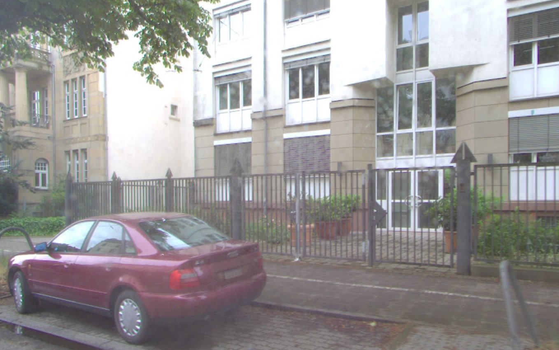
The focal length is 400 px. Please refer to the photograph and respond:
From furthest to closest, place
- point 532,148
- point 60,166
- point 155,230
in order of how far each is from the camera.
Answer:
point 60,166 → point 532,148 → point 155,230

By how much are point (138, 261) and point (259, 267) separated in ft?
4.81

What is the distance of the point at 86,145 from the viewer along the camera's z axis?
24319 mm

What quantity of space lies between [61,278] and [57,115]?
23.8 metres

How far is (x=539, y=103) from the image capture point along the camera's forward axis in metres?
11.5

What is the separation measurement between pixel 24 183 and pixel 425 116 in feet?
68.4

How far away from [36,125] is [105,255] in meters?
25.7

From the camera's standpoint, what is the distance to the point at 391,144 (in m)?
15.9

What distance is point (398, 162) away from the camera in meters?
14.5

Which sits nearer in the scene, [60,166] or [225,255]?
[225,255]

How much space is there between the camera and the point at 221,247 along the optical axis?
4824 mm

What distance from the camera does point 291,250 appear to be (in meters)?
10.6

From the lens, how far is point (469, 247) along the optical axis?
708cm

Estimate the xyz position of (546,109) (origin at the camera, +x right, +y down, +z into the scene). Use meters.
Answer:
(7.82, -1.84, 11.43)

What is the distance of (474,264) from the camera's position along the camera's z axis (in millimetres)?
7897

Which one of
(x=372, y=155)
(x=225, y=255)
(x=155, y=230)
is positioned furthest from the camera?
(x=372, y=155)

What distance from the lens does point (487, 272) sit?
681 cm

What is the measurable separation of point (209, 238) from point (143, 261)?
3.46 feet

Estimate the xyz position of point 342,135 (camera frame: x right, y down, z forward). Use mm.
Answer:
(2372, -1420, 15092)

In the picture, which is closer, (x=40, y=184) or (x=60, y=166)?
(x=60, y=166)

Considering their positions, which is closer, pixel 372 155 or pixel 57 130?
pixel 372 155

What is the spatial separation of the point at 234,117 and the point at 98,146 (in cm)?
964

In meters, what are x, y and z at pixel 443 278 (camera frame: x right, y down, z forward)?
(2.94, 1.78, 6.93)
